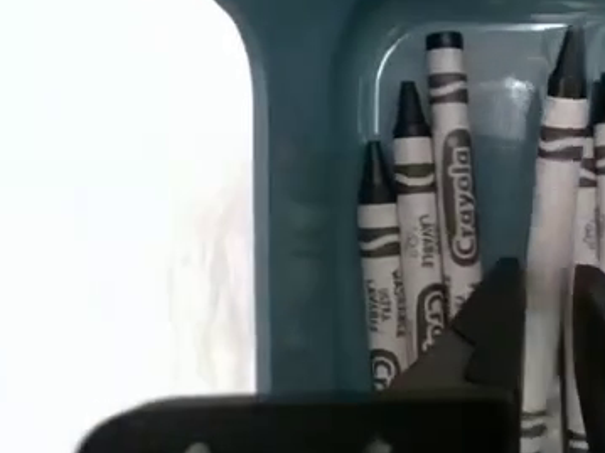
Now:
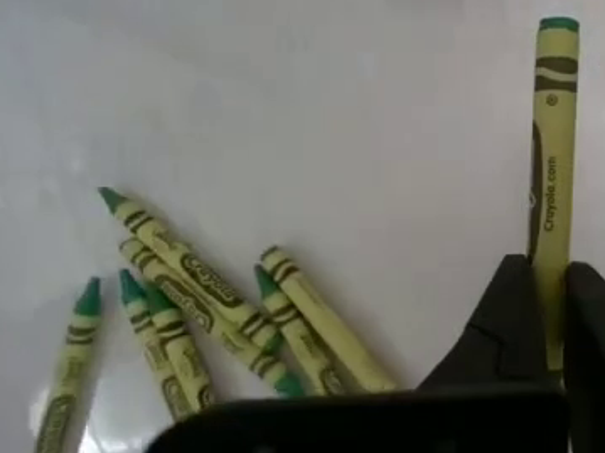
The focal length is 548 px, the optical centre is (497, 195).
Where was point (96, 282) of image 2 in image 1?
out of view
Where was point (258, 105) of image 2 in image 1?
out of view
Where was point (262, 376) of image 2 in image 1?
out of view
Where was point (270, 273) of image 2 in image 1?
out of view
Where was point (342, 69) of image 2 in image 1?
out of view
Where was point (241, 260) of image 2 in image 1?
out of view
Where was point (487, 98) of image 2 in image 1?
out of view
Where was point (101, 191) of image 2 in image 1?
out of view
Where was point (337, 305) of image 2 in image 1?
out of view
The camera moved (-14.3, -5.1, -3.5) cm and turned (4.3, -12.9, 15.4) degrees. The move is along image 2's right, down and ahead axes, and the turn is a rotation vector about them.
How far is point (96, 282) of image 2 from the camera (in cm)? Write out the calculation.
Same point in image 1: out of view, so can't triangulate
Depth ≈ 20.5 cm
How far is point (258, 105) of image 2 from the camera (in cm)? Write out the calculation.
Same point in image 1: out of view, so can't triangulate
Depth ≈ 20.6 cm
